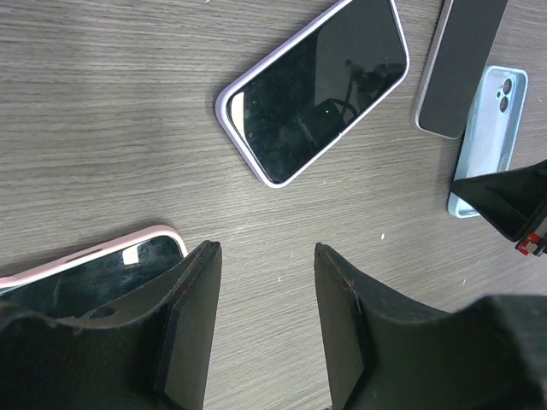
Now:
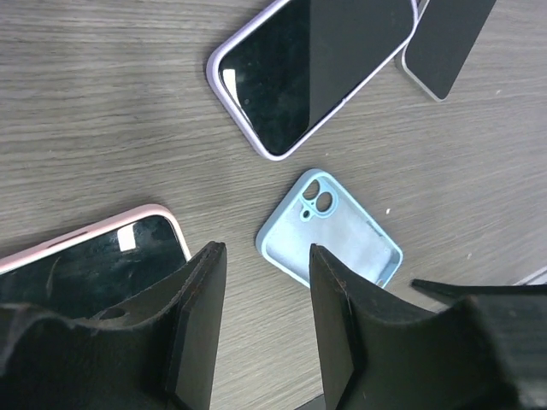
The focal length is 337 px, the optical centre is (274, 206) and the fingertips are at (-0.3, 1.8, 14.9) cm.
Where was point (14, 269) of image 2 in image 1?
[35, 281]
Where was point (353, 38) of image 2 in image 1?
[350, 79]
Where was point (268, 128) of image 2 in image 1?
[270, 158]
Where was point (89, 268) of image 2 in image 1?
[101, 282]
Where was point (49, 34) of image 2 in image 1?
[81, 76]
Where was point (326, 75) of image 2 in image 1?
[325, 111]
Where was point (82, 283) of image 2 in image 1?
[94, 296]
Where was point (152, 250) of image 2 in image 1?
[159, 267]
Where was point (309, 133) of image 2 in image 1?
[309, 163]
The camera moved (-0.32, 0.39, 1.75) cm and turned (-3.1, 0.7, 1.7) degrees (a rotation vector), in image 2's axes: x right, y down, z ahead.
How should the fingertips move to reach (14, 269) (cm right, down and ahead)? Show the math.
Match in image 1: (35, 281)
Lens distortion: small
Without the rotation = (35, 281) rotated by (3.1, -0.7, -1.7) degrees = (34, 270)
Disparity in x = 34 - 14 = 20 px
Pixels from centre = 34 - 274 = -240 px
Depth = (focal length * move right - pixels from centre * move ahead) / disparity = (337 * (-0.32) - (-240) * 1.75) / 20 = (-107.84 - (-420)) / 20 = 312.16 / 20 = 15.6 cm
Right of the camera: about -12.2 cm
Down from the camera: about 2.9 cm
Offset = (right, down, depth) - fingertips = (-12.2, 2.9, 15.6) - (-0.3, 1.8, 14.9) = (-11.9, 1.1, 0.7) cm
Between the fingers? no
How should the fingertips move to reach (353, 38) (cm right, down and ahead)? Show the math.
Match in image 1: (350, 79)
Lens distortion: small
Without the rotation = (350, 79) rotated by (3.1, -0.7, -1.7) degrees = (343, 56)
Disparity in y = 56 - 38 = 18 px
Pixels from centre = 56 - 206 = -150 px
Depth = (focal length * move down - pixels from centre * move ahead) / disparity = (337 * 0.39 - (-150) * 1.75) / 18 = (131.43 - (-262.5)) / 18 = 393.93 / 18 = 21.9 cm
Right of the camera: about 5.2 cm
Down from the camera: about -11.1 cm
Offset = (right, down, depth) - fingertips = (5.2, -11.1, 21.9) - (-0.3, 1.8, 14.9) = (5.5, -12.9, 7.0) cm
Between the fingers? no
